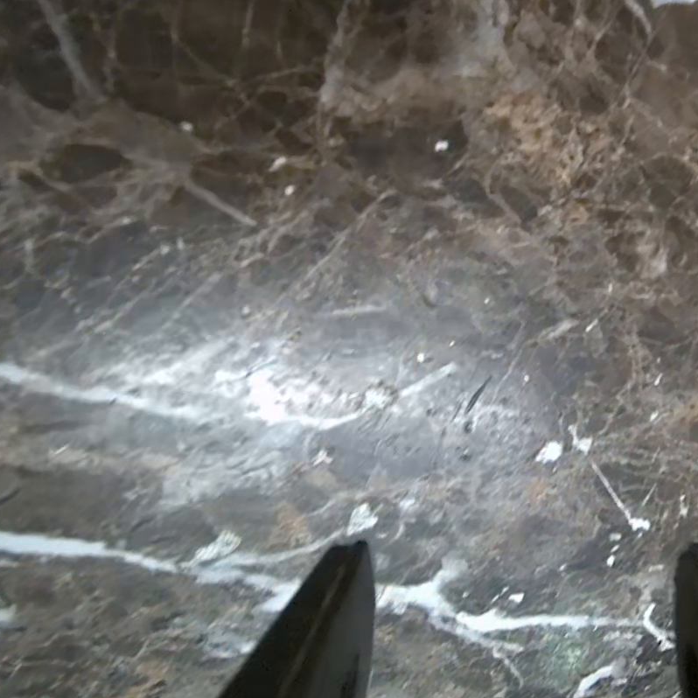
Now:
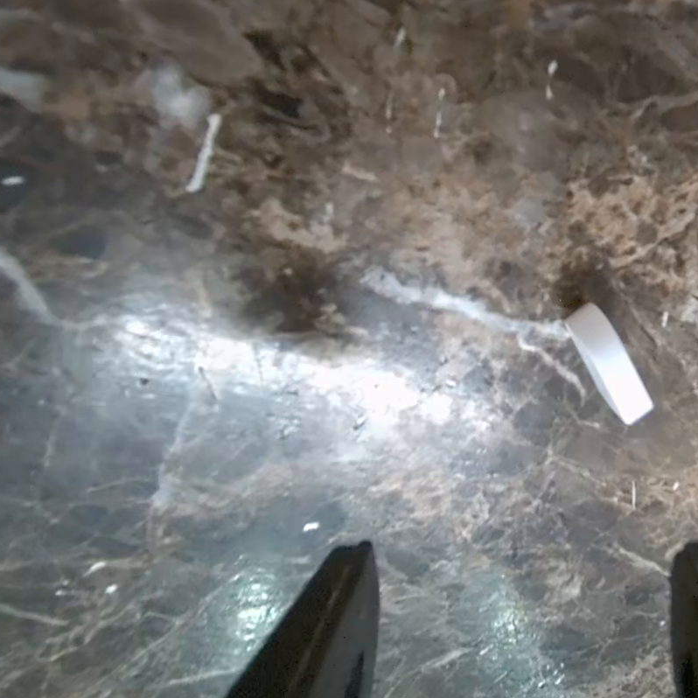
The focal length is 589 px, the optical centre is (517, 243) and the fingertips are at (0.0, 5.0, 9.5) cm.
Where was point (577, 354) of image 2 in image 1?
out of view
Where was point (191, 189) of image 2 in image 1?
out of view
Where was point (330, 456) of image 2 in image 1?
[453, 67]
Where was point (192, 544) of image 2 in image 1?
[351, 149]
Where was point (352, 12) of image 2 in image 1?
out of view
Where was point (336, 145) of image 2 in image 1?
out of view
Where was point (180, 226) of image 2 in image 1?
out of view
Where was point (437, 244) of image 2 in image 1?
out of view
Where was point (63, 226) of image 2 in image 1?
out of view
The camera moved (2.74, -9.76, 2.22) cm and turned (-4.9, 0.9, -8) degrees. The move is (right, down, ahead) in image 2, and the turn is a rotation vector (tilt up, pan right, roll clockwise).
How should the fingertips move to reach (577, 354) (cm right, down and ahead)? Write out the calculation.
In image 1: out of view, so can't triangulate
Estimated depth ≈ 13.2 cm
Right of the camera ≈ 1.3 cm
Down from the camera ≈ 2.3 cm
From the fingertips = (right, down, depth) − fingertips = (1.3, 2.3, 13.2) − (0.0, 5.0, 9.5) = (1.3, -2.7, 3.7) cm
If I closed now, would that point be between the fingertips? no
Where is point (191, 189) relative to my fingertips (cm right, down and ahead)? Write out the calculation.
In image 1: out of view, so can't triangulate
Estimated depth ≈ 9.2 cm
Right of the camera = (x − centre x) × depth / focal length = (191 − 517) × 9.2 / 589 = -5.1 cm
Down from the camera = (y − centre y) × depth / focal length = (189 − 243) × 9.2 / 589 = -0.8 cm
From the fingertips = (right, down, depth) − fingertips = (-5.1, -0.8, 9.2) − (0.0, 5.0, 9.5) = (-5.1, -5.8, -0.3) cm
If I closed now, would that point be between the fingertips? no
